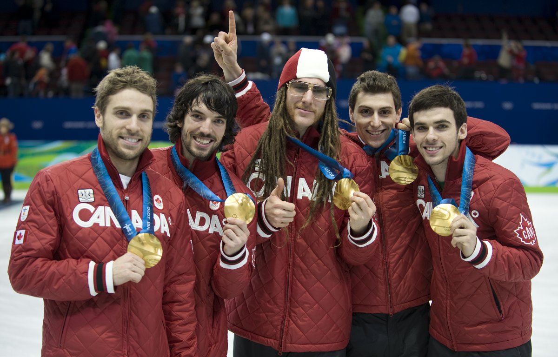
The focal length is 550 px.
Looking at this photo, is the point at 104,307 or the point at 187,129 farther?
the point at 187,129

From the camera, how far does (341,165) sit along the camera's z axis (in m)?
2.54

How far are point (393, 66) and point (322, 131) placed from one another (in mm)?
11249

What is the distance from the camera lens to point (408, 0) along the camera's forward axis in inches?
633

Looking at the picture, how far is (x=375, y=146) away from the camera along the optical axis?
2.83m

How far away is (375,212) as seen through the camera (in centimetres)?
262

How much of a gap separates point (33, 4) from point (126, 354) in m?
18.1

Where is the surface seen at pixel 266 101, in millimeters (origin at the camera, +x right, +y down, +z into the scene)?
(-288, -1742, 12328)

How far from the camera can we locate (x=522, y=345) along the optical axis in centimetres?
255

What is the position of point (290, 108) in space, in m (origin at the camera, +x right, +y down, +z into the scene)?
(0.06, -0.35, 2.69)

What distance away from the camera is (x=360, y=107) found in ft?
9.36

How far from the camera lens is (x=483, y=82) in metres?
13.1

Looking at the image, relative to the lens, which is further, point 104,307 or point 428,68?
point 428,68

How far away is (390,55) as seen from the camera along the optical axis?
13.8 metres

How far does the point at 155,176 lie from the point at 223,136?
384 mm

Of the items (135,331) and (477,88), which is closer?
(135,331)

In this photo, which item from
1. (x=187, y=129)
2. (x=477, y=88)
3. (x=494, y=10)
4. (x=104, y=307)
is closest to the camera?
(x=104, y=307)

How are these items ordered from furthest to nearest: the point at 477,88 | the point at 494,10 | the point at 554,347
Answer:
the point at 494,10 > the point at 477,88 > the point at 554,347

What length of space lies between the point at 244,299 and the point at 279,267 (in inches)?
9.8

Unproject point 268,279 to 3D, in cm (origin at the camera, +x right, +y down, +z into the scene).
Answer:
(-5, 48, 258)

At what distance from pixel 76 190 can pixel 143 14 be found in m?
15.9

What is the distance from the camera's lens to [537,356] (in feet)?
13.0

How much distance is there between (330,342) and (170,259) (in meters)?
0.85
